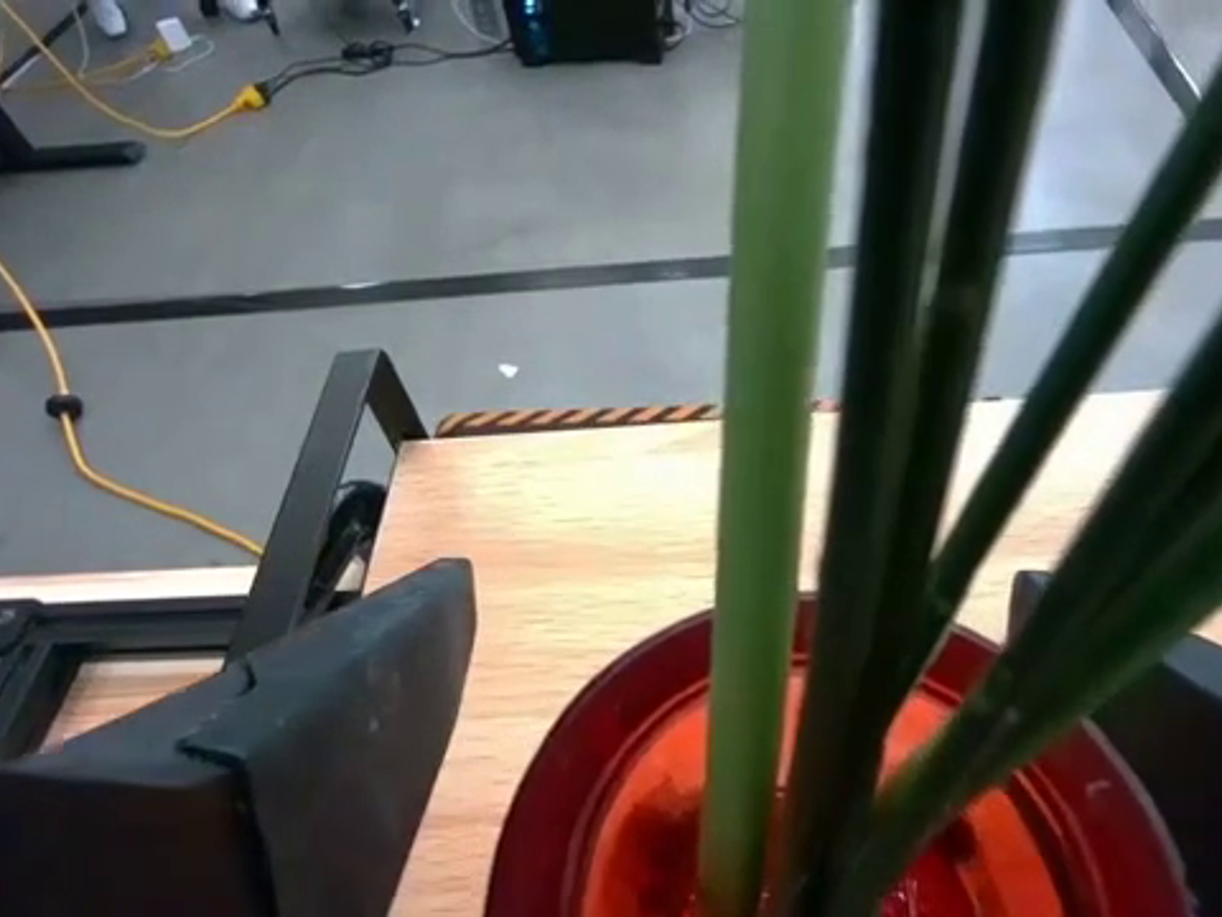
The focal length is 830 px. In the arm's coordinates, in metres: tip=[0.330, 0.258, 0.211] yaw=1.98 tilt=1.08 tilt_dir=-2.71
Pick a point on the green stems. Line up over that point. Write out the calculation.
Green stems: at (777, 385)
Spot straight below the gripper: (754, 767)
Error right in the image ≈ 0.000 m
Error up in the image ≈ -0.026 m, after correcting for the viewing angle (in raw pixels, the point is above the landing spot)
Image right, in the arm's axes = (cos(yaw), sin(yaw)) = (cos(1.98), sin(1.98)) = (-0.398, 0.917)
Image up, in the arm's axes = (-sin(yaw), cos(yaw)) = (-0.917, -0.398)
Move = error right × image right + error up × image up = 0.000 × (-0.398, 0.917) + (-0.026) × (-0.917, -0.398) = (0.024, 0.010) m
Goal = tip + move = (0.330, 0.258) + (0.024, 0.010) = (0.354, 0.268) m
Length of the move = √(0.024² + 0.010²) = 0.026 m
Lined up to begin with (within 0.02 m)? 0.026 ≥ 0.02, so no
